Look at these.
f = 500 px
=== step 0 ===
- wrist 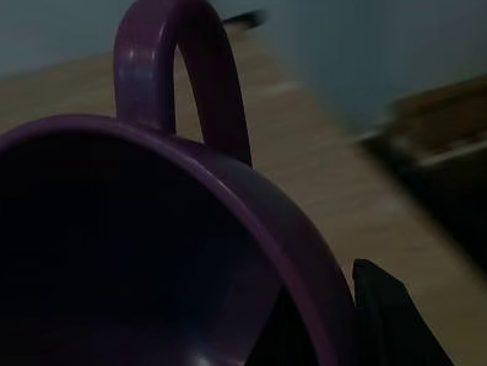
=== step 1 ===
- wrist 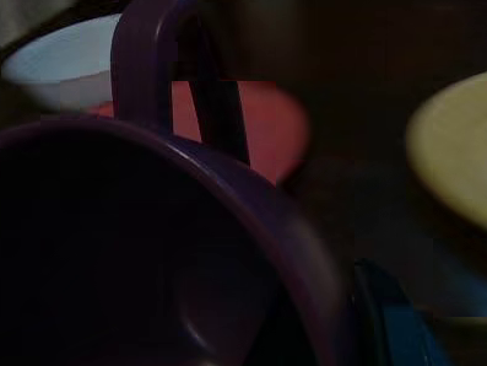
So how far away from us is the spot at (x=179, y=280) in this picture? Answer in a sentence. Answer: Looking through the camera, the spot at (x=179, y=280) is about 13.6 cm away.
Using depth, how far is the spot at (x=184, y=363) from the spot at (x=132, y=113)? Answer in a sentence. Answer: A string stretched from the spot at (x=184, y=363) to the spot at (x=132, y=113) would measure 7.9 cm.
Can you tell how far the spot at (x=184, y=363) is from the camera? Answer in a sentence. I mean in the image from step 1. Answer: The spot at (x=184, y=363) sits 13.3 cm from the camera.
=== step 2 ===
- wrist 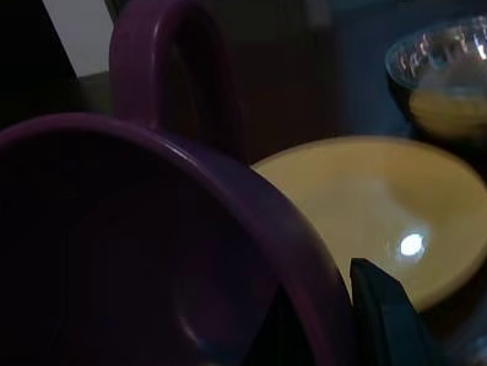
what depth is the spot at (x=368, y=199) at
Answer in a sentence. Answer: The estimated depth of the spot at (x=368, y=199) from the camera is 36.5 cm.
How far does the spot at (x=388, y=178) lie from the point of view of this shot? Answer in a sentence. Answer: The range from the camera to the spot at (x=388, y=178) is 37.5 cm.
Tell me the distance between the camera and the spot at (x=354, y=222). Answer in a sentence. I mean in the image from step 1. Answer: From the look of it, the spot at (x=354, y=222) is 26.2 cm from the camera.
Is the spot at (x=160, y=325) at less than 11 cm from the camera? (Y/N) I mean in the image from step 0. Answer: N
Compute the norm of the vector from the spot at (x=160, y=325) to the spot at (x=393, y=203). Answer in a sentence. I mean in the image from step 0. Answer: A straight line from the spot at (x=160, y=325) to the spot at (x=393, y=203) would be 16.4 cm long.
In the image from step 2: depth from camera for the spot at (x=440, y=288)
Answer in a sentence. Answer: The z-distance from the camera to the spot at (x=440, y=288) is 25.7 cm.
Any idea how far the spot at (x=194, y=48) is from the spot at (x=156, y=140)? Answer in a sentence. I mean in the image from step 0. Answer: The real-world distance between the spot at (x=194, y=48) and the spot at (x=156, y=140) is approximately 4.1 cm.
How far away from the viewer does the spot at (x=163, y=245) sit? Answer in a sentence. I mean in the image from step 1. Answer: The picture puts the spot at (x=163, y=245) at a depth of 13.0 cm.
